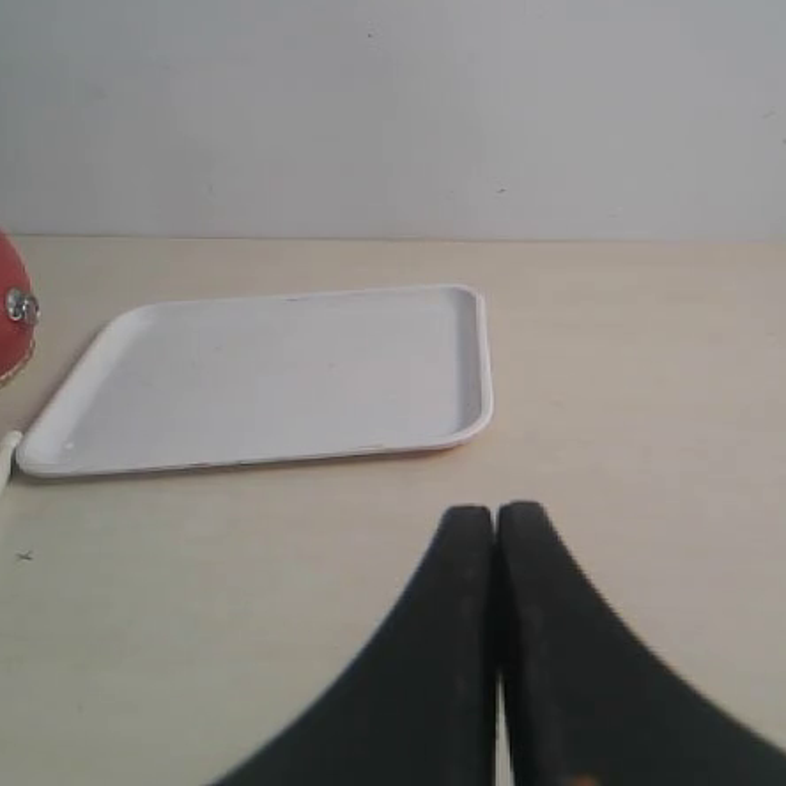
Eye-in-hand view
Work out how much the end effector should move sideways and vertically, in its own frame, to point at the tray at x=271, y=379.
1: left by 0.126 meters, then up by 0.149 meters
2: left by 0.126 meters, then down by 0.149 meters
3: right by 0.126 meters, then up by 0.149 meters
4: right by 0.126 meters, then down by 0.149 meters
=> 2
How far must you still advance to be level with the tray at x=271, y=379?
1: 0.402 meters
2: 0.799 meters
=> 1
